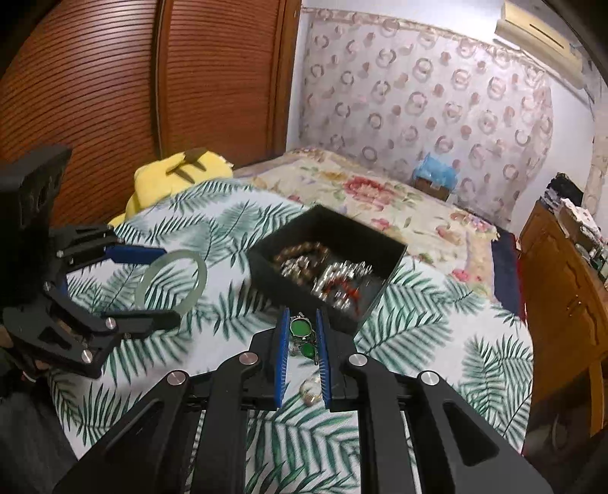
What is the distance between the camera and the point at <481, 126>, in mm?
~1242 millimeters

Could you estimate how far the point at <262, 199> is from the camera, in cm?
~40.6 centimeters

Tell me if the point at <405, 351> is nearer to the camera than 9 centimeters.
No

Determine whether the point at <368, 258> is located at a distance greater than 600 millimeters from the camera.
No

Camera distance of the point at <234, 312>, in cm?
~23.5 centimeters

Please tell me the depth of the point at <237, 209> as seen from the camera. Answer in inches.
~15.0 inches

